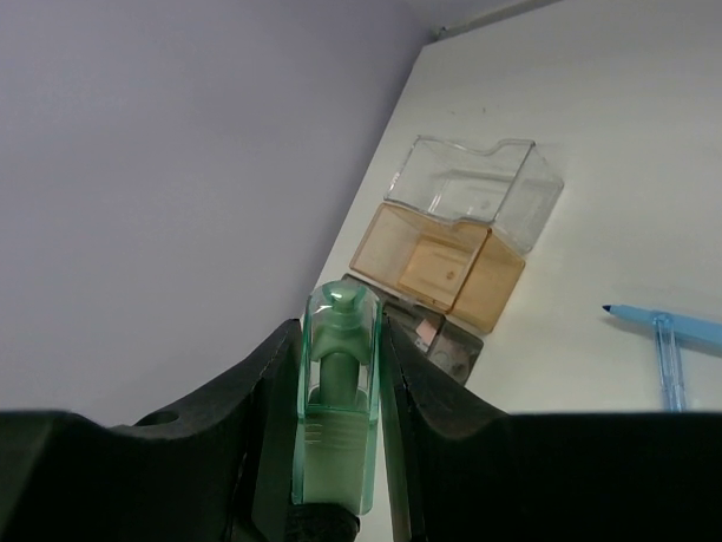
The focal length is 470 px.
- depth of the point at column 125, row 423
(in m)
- 0.568 m
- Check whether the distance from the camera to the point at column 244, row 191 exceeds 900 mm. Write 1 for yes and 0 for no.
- 0
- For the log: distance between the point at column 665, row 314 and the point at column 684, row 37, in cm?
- 25.3 cm
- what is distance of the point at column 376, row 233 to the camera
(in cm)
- 51.0 cm
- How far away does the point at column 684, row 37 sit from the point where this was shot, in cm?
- 38.8 cm
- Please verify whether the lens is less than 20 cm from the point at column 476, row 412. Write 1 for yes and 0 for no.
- 1
